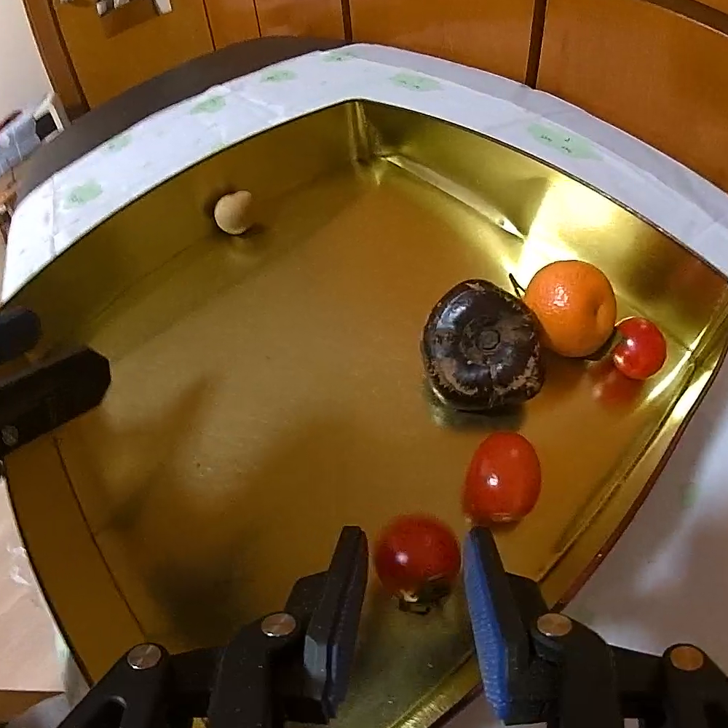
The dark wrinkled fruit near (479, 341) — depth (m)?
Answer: The camera is 0.165 meters from the dark wrinkled fruit near (479, 341).
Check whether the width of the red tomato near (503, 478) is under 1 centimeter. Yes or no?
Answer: no
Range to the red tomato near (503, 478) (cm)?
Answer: It's 14.6 centimeters away.
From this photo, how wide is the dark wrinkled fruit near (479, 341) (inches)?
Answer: Approximately 1.7 inches.
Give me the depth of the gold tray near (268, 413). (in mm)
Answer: The depth is 188 millimeters.
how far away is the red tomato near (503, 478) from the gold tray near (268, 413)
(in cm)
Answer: Roughly 10.5 centimeters in a straight line.
